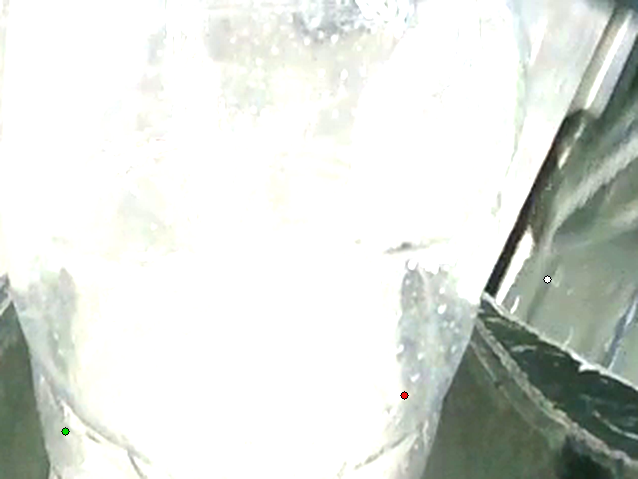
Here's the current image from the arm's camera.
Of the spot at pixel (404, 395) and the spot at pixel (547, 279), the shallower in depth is the spot at pixel (404, 395).
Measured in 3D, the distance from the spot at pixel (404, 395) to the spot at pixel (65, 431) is 0.044 m.
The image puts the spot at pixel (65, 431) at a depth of 0.113 m.
